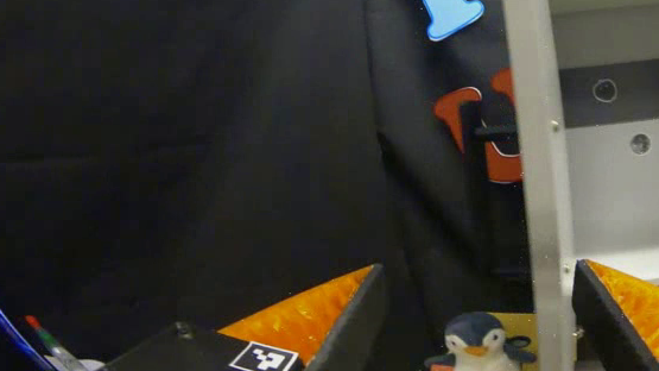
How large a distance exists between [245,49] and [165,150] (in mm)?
301

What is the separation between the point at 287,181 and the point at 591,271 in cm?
81.8

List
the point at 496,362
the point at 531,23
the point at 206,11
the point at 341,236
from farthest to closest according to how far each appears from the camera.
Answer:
the point at 341,236 > the point at 206,11 > the point at 496,362 > the point at 531,23

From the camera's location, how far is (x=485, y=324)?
0.601m

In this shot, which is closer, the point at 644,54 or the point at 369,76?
the point at 644,54

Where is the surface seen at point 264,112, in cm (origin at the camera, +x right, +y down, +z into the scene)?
(-15.3, -17.3, 84.9)

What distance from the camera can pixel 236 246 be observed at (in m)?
0.840

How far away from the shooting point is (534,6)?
0.456 feet

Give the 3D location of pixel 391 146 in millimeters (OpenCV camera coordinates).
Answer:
(183, -130, 1124)

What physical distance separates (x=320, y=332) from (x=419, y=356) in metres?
1.297

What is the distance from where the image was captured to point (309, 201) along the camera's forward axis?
959 mm

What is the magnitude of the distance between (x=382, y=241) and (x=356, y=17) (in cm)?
75.0

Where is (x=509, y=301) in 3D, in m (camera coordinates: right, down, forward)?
(0.531, 0.453, 1.106)

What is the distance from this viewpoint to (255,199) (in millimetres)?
860

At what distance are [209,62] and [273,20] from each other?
204 mm

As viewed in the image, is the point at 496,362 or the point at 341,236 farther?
the point at 341,236

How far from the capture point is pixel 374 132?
3.637 feet

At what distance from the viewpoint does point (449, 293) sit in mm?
1190

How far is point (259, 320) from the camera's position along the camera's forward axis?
12.2 cm

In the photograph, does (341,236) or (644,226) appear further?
(341,236)

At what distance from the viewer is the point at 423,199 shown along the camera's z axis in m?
1.135

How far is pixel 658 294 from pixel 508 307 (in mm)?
1190

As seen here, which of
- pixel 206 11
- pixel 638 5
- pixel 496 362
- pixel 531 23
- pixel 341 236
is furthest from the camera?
pixel 341 236
